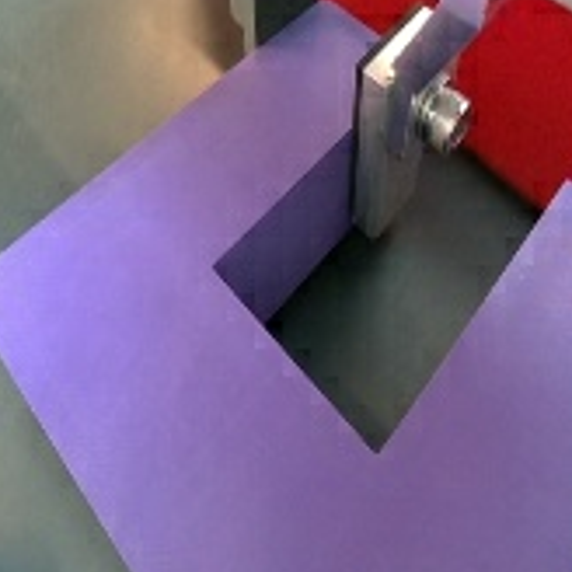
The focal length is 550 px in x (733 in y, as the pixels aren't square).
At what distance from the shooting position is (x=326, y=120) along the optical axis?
0.130 m

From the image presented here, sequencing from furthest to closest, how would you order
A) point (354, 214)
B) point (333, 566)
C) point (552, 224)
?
point (354, 214) → point (552, 224) → point (333, 566)

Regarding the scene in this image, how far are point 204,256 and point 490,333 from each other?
0.057 metres

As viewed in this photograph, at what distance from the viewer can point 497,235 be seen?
0.155m

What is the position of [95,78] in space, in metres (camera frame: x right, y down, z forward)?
(-0.061, -0.050, 0.175)

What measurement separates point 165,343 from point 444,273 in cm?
8.2

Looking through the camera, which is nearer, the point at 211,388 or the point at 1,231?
the point at 211,388

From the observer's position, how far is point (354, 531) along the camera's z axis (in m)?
0.086

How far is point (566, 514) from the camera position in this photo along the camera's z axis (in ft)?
0.288

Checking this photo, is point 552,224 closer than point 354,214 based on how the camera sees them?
Yes

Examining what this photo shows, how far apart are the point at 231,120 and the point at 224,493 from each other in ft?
0.228

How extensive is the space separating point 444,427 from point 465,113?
5.6cm

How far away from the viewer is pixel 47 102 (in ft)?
0.557

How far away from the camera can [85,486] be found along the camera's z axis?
9.1cm

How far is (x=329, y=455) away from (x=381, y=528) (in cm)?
1.2

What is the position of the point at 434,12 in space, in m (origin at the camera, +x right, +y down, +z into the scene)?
(0.034, -0.047, 0.123)

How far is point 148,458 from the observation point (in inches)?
3.62

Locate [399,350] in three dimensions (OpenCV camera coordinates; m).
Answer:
(0.029, 0.012, 0.138)

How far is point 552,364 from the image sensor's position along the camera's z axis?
0.100m

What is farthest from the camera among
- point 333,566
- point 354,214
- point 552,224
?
point 354,214

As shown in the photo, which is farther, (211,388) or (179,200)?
(179,200)

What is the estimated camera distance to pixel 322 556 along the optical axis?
8.5cm
